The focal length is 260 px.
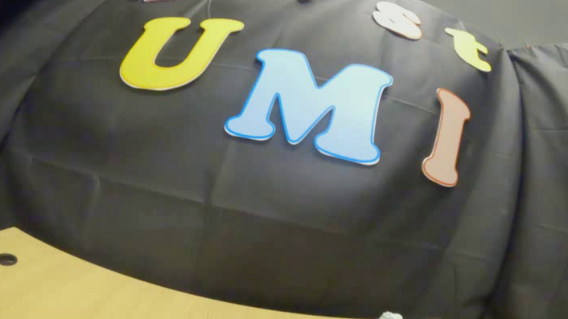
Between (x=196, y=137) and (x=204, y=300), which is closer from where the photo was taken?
(x=204, y=300)

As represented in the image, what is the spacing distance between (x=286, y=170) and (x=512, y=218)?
0.835 metres

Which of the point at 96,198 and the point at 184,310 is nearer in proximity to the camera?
the point at 184,310

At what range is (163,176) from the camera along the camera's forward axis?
0.596 m

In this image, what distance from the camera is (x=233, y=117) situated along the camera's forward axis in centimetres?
63.4

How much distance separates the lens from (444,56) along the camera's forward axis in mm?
740

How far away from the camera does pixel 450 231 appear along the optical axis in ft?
2.023

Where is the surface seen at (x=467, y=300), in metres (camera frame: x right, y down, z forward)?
(0.633, 0.510, 0.582)

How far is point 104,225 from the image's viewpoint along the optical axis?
558 mm

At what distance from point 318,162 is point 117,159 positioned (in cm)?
53.3

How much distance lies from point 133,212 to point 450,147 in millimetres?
903

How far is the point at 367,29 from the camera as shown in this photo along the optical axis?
2.373 feet

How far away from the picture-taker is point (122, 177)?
58.6 centimetres

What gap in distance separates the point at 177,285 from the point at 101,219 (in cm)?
29.7

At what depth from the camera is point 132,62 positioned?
648 millimetres

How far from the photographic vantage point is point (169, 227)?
575 millimetres

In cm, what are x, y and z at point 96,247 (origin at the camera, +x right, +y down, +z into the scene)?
(-54.3, 23.1, 54.3)

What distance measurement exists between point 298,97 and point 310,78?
0.078 metres

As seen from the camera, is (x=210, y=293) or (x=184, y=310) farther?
(x=210, y=293)

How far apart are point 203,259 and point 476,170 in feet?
2.824

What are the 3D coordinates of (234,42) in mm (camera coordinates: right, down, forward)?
(-150, -401, 677)
